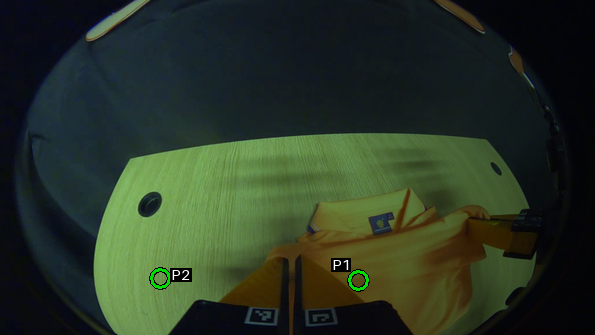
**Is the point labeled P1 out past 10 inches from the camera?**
nope

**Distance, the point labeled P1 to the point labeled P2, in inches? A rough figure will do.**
11 inches

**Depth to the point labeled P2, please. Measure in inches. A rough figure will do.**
6 inches

